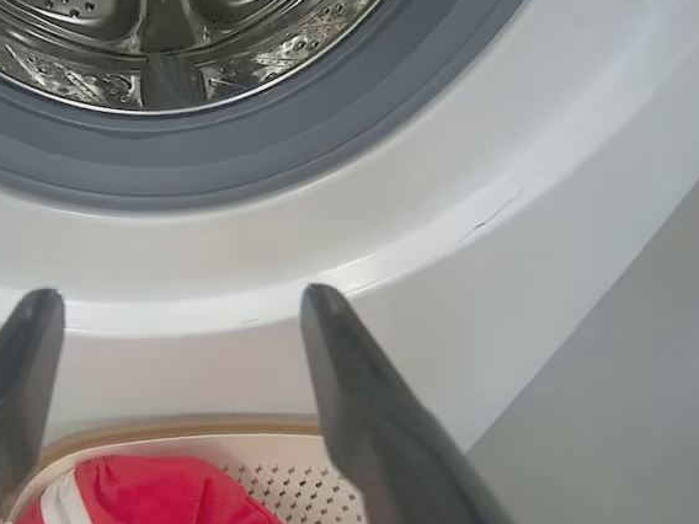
### How much distance separates the camera from the point at (179, 431)?
406 mm

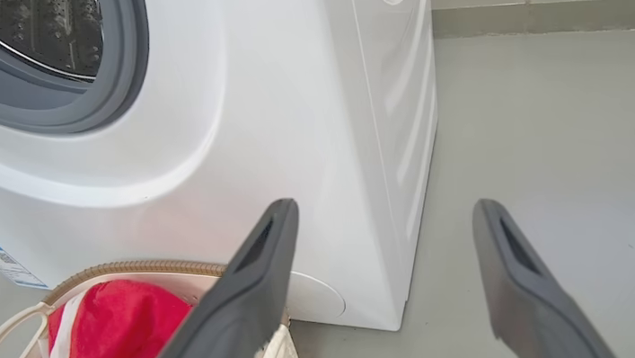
### How much distance separates the camera from the point at (228, 332)?
73 mm

